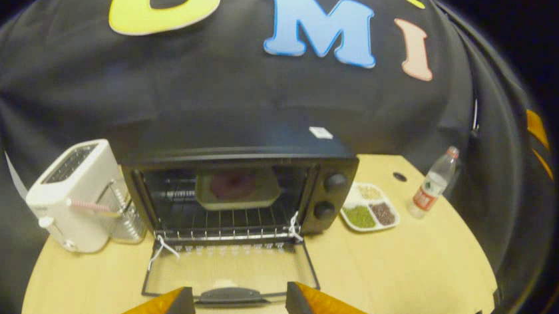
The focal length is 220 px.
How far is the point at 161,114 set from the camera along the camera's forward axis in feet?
1.64

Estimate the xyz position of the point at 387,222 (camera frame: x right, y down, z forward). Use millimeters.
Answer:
(264, 156, 436)

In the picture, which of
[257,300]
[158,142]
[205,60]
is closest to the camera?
[257,300]

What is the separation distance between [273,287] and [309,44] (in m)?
0.64

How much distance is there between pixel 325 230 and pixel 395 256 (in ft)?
0.57

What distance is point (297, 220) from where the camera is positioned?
367 millimetres

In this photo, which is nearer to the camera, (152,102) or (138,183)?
(138,183)

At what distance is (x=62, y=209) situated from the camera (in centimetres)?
20.4

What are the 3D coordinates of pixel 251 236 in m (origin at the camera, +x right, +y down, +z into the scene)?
(-0.046, 0.160, 0.351)

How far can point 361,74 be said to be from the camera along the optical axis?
0.58 m

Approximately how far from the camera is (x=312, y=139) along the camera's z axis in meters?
0.35

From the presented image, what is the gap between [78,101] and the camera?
1.241 ft

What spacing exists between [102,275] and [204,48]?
0.62 metres

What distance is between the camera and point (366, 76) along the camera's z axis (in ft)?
1.94

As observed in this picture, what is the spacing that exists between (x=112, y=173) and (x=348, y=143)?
0.70 meters

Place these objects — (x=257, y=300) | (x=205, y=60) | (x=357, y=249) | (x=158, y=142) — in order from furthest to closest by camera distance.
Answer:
(x=205, y=60)
(x=357, y=249)
(x=158, y=142)
(x=257, y=300)

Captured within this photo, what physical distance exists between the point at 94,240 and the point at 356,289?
51.4 centimetres

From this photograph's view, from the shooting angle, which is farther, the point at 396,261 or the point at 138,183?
the point at 396,261

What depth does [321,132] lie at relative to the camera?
386mm

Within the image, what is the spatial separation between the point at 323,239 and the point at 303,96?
16.70 inches

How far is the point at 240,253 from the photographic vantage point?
0.34m

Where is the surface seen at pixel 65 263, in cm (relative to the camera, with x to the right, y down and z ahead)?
(-44.4, 23.3, 21.7)

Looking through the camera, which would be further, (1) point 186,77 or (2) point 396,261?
(1) point 186,77
